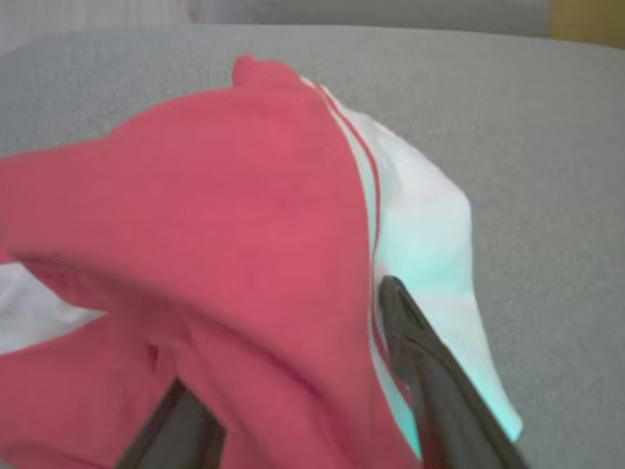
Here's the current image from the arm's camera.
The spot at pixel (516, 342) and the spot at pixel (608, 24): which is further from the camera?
the spot at pixel (608, 24)
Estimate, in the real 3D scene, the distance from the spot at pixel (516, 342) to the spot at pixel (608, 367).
90 millimeters
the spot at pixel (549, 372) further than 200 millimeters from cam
yes
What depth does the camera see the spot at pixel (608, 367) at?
255 millimeters
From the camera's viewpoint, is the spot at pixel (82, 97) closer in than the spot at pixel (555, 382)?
no
